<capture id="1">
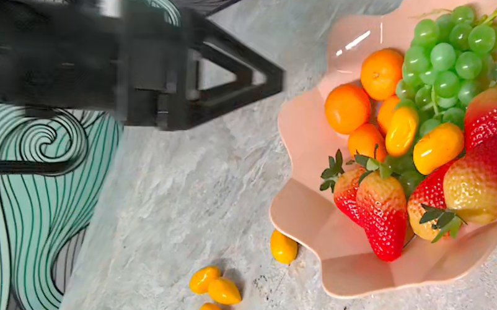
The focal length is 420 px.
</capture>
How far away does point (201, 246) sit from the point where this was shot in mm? 546
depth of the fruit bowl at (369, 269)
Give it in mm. 287
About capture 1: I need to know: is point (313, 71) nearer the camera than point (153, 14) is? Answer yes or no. no
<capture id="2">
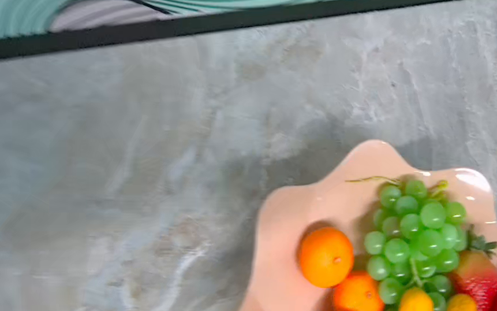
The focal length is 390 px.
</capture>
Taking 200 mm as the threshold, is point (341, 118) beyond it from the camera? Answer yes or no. yes
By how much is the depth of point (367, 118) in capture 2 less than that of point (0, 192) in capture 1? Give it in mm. 420
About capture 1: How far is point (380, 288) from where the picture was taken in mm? 262
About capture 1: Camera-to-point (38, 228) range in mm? 837
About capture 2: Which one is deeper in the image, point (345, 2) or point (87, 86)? point (345, 2)
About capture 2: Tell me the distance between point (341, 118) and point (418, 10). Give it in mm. 195
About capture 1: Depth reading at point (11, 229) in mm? 816
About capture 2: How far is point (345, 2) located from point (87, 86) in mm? 293
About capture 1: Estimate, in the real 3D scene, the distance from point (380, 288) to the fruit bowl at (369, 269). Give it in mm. 25
